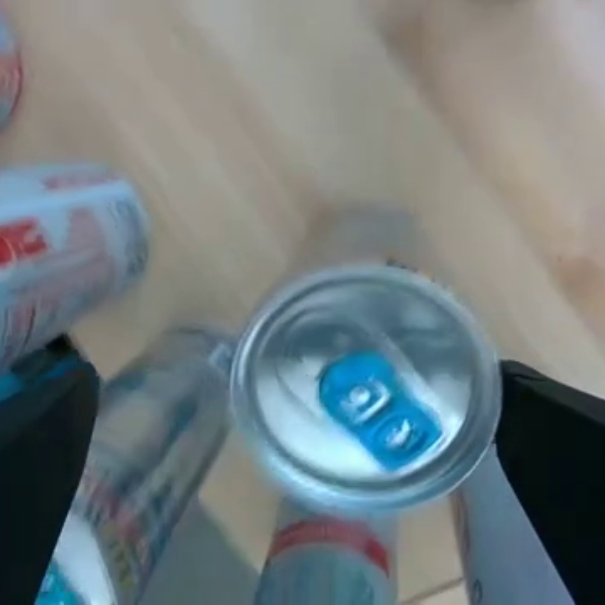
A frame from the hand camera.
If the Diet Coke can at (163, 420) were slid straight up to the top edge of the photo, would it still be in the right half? no
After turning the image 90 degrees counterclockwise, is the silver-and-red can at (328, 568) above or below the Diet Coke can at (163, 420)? above
